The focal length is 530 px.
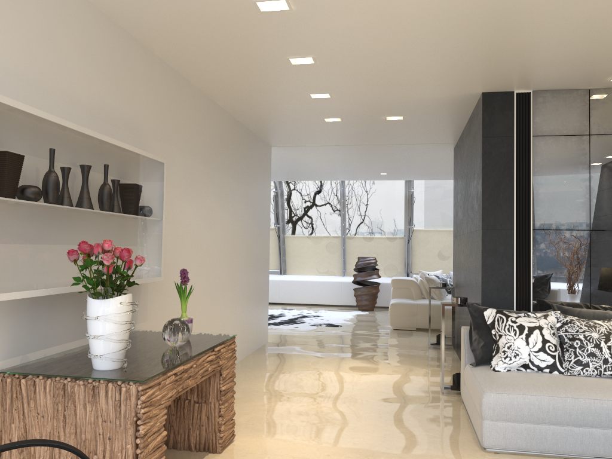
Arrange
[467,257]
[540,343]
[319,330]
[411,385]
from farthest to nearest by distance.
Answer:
[319,330]
[467,257]
[411,385]
[540,343]

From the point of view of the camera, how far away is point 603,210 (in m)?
4.83

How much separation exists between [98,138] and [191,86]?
197 cm

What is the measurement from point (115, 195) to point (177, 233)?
1.34 m

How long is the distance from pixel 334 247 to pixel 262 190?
600 centimetres

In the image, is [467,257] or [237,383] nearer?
[237,383]

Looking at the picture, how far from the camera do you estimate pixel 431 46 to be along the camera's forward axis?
3.96 m

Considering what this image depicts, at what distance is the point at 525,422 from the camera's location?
3578 millimetres

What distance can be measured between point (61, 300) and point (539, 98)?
4391mm

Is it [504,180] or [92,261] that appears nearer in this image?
[92,261]

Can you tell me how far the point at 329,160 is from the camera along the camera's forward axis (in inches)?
356

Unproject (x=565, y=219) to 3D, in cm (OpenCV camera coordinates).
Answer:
(239, -10, 488)

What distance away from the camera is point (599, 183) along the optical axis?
4841 millimetres

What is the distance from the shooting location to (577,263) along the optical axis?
485cm

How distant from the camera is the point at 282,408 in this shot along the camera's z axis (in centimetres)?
457

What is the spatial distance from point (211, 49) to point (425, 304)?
6.39m

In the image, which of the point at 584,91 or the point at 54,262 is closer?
the point at 54,262

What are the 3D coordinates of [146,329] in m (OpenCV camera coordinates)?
(-1.23, 0.77, 4.10)

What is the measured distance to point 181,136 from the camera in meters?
4.72

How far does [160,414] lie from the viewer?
262cm

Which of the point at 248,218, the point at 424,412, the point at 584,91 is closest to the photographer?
the point at 424,412

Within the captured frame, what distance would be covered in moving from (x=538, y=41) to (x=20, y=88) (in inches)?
134

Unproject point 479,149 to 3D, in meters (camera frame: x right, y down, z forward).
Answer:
(1.70, -0.78, 5.19)
